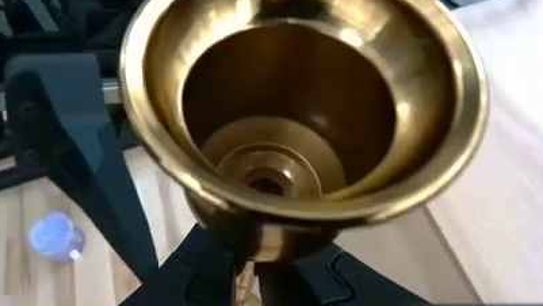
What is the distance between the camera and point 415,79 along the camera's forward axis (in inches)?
3.07

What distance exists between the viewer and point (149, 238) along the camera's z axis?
0.136 m

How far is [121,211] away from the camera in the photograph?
0.136m

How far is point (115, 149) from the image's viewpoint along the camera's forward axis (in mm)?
142

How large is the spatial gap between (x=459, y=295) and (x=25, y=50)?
427mm

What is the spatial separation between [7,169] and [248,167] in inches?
22.88

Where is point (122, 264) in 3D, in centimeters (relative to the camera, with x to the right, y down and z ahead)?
(-16.9, 12.7, 48.3)

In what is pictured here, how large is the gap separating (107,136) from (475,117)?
0.113m

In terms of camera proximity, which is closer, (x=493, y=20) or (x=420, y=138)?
(x=420, y=138)

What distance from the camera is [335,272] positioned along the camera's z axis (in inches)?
2.79

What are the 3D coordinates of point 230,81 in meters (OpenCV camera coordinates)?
(-0.008, -0.014, 0.089)

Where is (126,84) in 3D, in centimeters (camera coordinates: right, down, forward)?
(-2.0, -1.0, 6.0)

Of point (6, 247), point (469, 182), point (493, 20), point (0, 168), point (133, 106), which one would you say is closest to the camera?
point (133, 106)

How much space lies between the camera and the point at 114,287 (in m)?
0.470

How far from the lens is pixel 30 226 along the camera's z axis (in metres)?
0.520

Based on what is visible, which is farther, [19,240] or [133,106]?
[19,240]

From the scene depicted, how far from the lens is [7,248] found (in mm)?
506

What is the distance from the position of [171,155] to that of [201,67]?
0.101ft

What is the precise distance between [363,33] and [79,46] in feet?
0.423

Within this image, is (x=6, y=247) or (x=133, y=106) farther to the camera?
(x=6, y=247)

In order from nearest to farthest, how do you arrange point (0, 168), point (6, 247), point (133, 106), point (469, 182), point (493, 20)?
point (133, 106) < point (469, 182) < point (493, 20) < point (6, 247) < point (0, 168)

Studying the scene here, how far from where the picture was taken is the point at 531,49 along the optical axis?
404mm

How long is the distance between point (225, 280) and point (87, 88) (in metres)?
0.102
